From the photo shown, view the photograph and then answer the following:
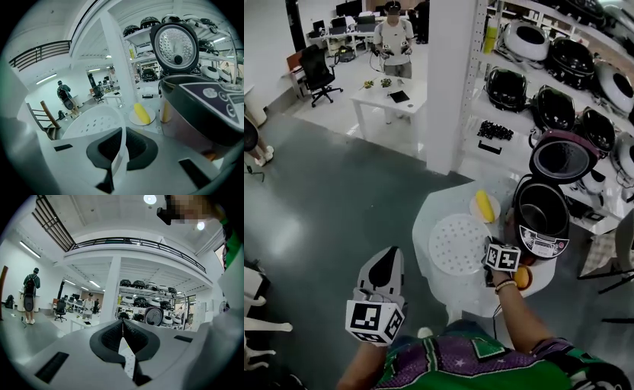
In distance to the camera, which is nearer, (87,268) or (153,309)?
(153,309)

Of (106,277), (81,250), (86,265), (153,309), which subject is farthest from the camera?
(106,277)

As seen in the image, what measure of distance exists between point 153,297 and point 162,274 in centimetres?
120.0

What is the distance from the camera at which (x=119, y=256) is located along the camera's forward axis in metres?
1.374

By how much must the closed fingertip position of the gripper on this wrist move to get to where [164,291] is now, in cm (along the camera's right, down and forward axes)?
(100.9, -7.2, 108.8)

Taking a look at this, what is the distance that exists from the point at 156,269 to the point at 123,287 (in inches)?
65.35

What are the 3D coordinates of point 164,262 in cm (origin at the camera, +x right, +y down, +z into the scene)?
(120.7, -81.2, 128.5)

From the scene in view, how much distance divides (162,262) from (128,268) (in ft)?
4.236

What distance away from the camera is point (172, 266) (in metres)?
1.261

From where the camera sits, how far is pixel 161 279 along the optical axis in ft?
8.452

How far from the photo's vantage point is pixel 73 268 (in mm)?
2266

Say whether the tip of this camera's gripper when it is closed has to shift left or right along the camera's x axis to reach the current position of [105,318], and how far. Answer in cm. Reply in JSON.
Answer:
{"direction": "left", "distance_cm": 32.8}

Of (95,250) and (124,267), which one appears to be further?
(124,267)

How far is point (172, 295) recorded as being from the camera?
118.5cm

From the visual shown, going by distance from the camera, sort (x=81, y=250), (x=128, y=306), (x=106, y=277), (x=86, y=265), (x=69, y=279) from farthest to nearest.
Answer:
1. (x=69, y=279)
2. (x=106, y=277)
3. (x=86, y=265)
4. (x=81, y=250)
5. (x=128, y=306)

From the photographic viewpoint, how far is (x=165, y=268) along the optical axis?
4.817ft

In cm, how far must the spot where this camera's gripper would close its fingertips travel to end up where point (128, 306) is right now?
112.8

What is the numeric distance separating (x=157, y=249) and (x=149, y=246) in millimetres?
757

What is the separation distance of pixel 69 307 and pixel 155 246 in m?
7.149

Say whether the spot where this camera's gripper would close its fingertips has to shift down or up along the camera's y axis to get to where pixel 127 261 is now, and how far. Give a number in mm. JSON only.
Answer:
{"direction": "up", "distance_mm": 918}

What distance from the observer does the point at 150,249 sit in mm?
1278

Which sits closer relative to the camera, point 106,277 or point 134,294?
point 134,294

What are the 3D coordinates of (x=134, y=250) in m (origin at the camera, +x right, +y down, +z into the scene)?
(0.353, -1.134, 1.382)

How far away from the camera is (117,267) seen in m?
1.298

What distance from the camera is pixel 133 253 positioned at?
1371 millimetres

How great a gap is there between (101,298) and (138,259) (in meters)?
4.847

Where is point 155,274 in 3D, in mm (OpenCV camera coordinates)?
(1437, -742, 2167)
